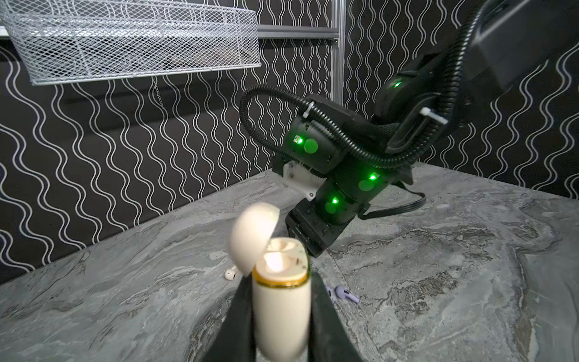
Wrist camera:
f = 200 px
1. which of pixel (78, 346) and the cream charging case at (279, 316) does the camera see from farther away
Pixel (78, 346).
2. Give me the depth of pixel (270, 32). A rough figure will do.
61 cm.
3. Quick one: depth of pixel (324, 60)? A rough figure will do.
81 cm.
